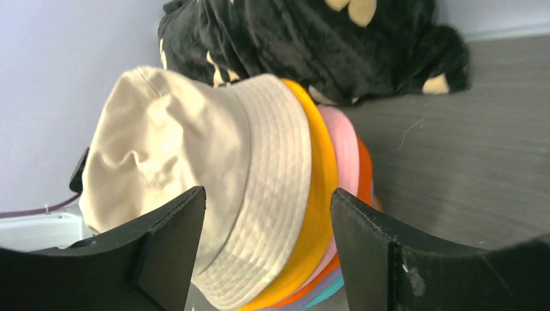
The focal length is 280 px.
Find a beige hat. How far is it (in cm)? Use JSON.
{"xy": [188, 134], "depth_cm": 21.0}
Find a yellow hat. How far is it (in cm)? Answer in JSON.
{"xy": [316, 232], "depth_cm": 22.8}
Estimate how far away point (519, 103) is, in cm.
31.7
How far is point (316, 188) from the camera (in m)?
0.223
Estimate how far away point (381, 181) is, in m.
0.391
